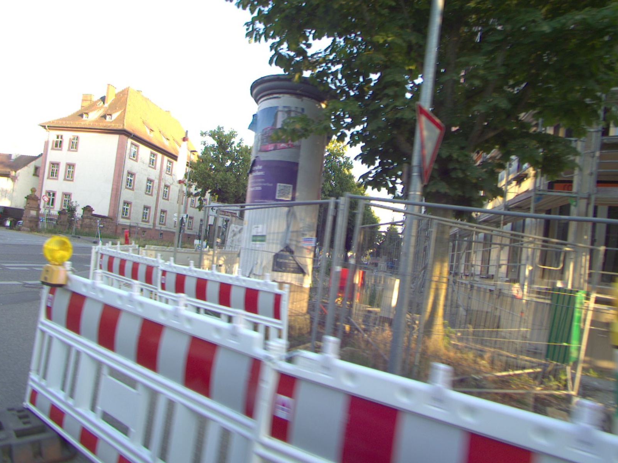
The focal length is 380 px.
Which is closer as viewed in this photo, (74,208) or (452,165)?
(452,165)

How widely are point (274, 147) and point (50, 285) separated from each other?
6.04 m

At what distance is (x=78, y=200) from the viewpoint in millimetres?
42042

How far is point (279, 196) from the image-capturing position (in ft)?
21.2

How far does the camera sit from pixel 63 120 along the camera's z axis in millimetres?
43937

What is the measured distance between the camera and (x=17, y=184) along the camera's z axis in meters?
44.5

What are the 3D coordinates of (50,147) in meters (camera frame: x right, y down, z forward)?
(-30.34, -9.51, 43.35)

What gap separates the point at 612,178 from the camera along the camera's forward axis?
10.0 m

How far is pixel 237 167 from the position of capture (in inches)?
1519

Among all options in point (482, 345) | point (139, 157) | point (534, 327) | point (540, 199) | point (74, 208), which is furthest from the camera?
point (139, 157)

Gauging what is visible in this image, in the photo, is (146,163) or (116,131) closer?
(116,131)

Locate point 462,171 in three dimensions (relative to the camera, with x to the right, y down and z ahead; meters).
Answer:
(2.04, -0.77, 5.20)

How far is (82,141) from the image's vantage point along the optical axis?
42.5m

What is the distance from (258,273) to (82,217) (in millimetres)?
37829

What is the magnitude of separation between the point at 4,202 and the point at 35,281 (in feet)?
154

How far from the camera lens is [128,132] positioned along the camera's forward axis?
1632 inches

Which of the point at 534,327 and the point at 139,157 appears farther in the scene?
the point at 139,157

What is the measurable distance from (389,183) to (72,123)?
48.0m

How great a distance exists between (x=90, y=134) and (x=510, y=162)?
47.1 metres

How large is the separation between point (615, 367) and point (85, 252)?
2062 cm

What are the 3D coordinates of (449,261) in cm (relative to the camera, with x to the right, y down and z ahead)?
(200, 41, 553)

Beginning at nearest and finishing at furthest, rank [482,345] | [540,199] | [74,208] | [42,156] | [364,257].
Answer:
[364,257] → [540,199] → [482,345] → [74,208] → [42,156]

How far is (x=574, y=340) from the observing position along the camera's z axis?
511 centimetres
